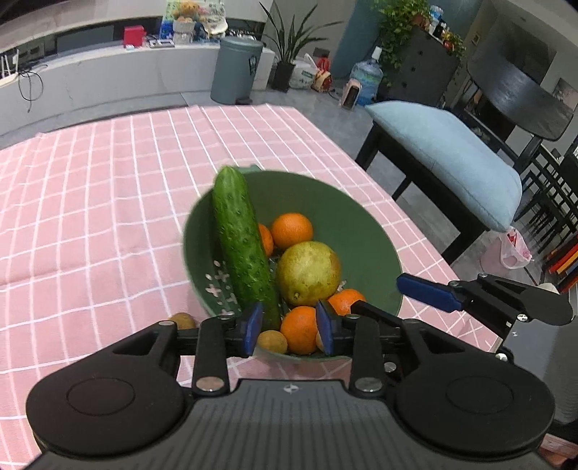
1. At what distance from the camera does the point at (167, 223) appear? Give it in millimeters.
291 millimeters
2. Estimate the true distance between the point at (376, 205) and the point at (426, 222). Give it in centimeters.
93.0 centimeters
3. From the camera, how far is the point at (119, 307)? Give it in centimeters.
21.3 centimeters
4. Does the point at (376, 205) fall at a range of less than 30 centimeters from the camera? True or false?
false
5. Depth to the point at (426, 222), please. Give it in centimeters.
120.6 centimeters
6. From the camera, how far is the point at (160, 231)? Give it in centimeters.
28.0 centimeters
